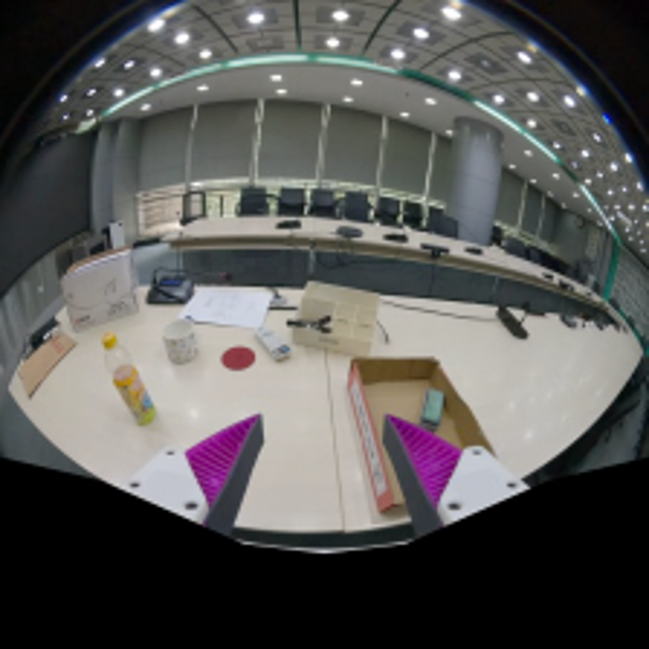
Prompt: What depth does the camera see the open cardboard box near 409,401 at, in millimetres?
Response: The camera is 546 mm from the open cardboard box near 409,401.

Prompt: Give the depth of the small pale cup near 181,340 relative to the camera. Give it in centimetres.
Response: Depth: 54.4 cm.

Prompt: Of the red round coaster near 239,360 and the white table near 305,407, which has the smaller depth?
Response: The closer one is the white table.

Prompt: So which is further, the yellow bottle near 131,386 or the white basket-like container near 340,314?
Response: The white basket-like container, I'd say.

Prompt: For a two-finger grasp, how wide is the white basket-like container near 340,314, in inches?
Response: 9.3 in or so.

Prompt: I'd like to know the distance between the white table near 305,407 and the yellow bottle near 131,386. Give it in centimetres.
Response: 35.9 cm or so.

